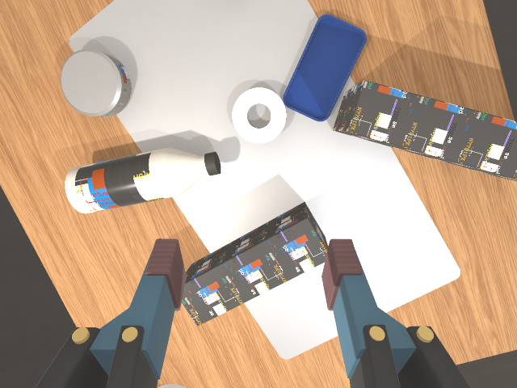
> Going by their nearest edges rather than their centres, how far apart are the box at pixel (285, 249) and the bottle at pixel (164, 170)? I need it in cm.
9.6 centimeters.
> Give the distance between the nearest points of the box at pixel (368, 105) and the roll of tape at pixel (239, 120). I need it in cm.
6.4 centimeters.
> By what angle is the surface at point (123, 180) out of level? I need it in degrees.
7 deg.
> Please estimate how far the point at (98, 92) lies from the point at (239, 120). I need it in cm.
18.8 centimeters.
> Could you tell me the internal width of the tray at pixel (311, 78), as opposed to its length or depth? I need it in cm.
6.2 centimeters.
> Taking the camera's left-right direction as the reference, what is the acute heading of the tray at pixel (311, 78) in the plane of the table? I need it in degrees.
65 deg.
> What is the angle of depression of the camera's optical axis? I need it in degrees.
77 deg.
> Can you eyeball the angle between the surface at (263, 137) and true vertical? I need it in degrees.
90 deg.
